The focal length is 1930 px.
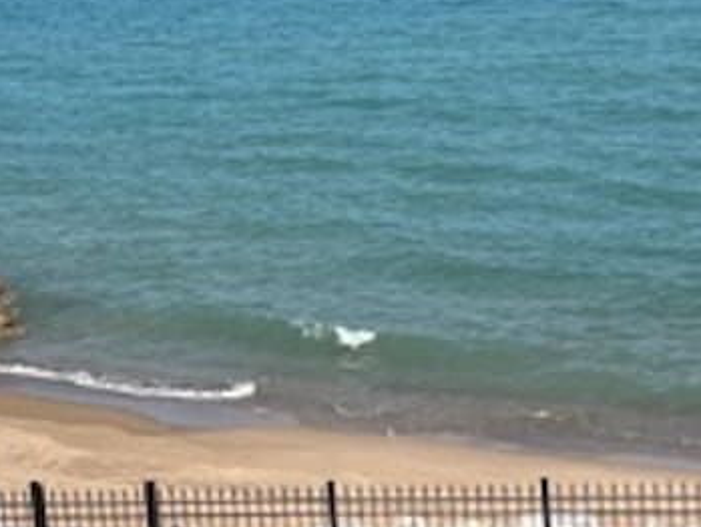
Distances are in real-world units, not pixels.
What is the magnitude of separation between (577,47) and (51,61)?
2122cm

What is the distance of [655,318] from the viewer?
113ft

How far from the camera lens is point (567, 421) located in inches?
1191

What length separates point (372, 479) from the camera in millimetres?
27505

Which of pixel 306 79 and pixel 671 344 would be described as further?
pixel 306 79

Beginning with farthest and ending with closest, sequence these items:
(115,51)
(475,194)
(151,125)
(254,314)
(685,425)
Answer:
(115,51), (151,125), (475,194), (254,314), (685,425)

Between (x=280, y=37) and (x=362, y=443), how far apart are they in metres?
44.8

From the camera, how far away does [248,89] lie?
60813 millimetres

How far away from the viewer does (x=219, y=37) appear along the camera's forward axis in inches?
2966

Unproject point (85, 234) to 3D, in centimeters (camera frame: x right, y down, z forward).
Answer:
(-611, -67, 4428)

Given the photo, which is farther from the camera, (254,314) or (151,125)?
(151,125)

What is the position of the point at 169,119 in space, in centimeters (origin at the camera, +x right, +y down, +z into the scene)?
(-536, -425, 5715)

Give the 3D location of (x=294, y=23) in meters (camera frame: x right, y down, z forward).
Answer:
(-2.25, -9.58, 77.41)

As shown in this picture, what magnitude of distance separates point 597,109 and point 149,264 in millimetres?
15272

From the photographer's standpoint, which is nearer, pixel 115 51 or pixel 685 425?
pixel 685 425

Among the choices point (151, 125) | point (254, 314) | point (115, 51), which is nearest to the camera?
point (254, 314)

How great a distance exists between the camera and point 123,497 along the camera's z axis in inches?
913

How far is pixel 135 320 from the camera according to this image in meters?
37.5

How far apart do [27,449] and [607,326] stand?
10699 millimetres

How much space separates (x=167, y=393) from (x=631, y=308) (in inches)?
336

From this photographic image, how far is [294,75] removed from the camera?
62.5 m

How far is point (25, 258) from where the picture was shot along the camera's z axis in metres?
42.8

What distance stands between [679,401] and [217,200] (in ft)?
58.4
